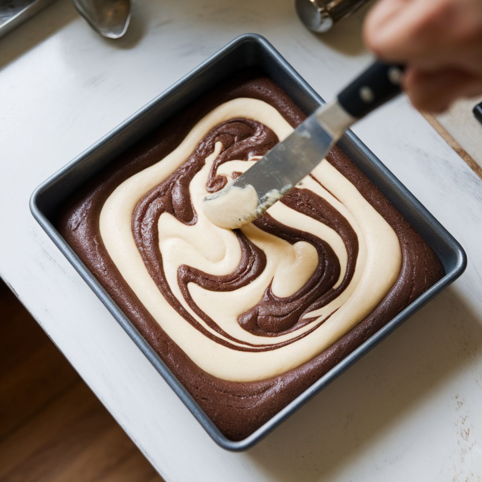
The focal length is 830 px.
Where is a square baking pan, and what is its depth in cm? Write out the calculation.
Pixel: (172, 104)
Edge pixels: (98, 141), (435, 293)
Apparent span = √((435 - 98)² + (293 - 141)²) = 370 px
True span ≈ 28.7 cm
Distance = focal length · true span / apparent span = 830 · 28.7 / 370 = 64.4 cm
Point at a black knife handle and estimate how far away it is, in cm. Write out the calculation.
Pixel: (371, 88)
Edge pixels: (344, 108), (404, 66)
Apparent span = √((404 - 344)² + (108 - 66)²) = 73 px
True span ≈ 4.4 cm
Distance = focal length · true span / apparent span = 830 · 4.4 / 73 = 50.0 cm
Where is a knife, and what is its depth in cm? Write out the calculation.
Pixel: (302, 149)
Edge pixels: (214, 223), (402, 65)
Apparent span = √((402 - 214)² + (223 - 65)²) = 246 px
True span ≈ 16.8 cm
Distance = focal length · true span / apparent span = 830 · 16.8 / 246 = 56.7 cm
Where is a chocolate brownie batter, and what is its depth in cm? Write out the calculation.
Pixel: (270, 306)
Edge pixels: (123, 156), (349, 352)
Apparent span = √((349 - 123)² + (352 - 156)²) = 299 px
True span ≈ 23.0 cm
Distance = focal length · true span / apparent span = 830 · 23.0 / 299 = 63.8 cm
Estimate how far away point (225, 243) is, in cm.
64.5
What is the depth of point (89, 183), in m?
0.656
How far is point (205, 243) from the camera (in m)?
0.644
